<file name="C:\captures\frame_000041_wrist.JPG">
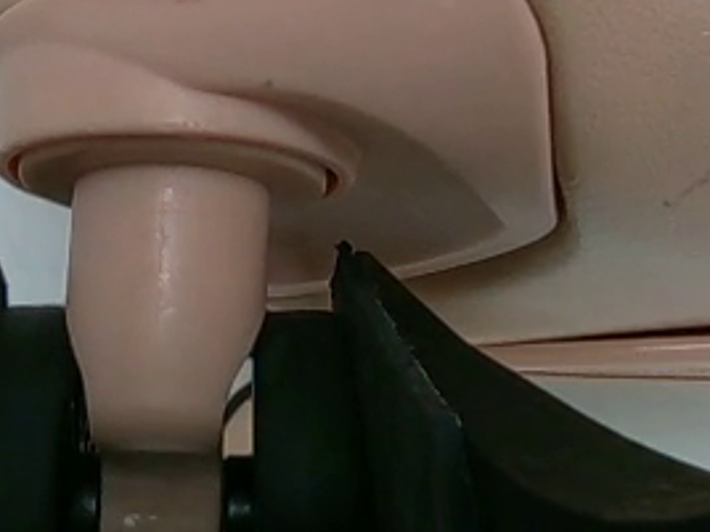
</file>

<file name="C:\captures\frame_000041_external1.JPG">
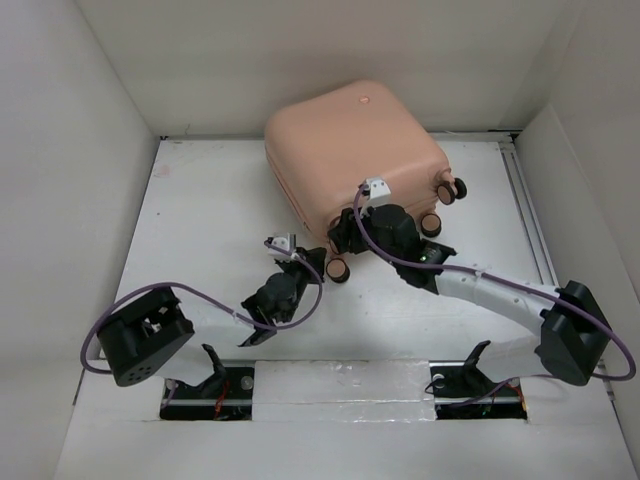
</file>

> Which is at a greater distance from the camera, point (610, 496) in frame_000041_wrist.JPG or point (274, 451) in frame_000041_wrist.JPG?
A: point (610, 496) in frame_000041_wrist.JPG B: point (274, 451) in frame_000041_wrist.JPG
B
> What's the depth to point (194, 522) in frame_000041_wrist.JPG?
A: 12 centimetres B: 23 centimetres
A
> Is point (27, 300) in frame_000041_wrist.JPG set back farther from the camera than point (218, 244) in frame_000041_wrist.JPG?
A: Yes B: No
A
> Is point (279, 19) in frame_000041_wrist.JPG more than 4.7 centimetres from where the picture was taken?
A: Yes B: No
A
